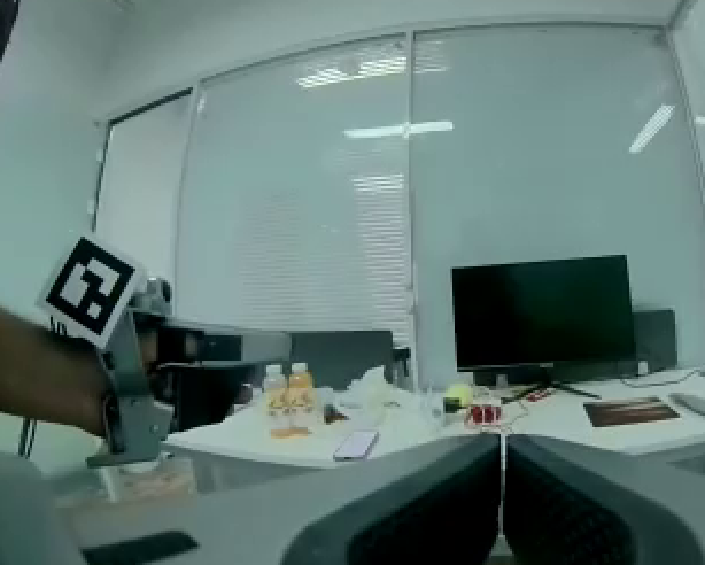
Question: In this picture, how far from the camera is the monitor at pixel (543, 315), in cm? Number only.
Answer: 101.7

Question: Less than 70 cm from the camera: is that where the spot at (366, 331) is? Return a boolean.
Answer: false

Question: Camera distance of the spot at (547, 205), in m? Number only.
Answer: 1.178

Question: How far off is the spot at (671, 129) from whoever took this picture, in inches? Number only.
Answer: 37.4

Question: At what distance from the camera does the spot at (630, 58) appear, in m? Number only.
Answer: 1.034

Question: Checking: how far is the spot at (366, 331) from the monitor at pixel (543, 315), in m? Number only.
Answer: 0.697

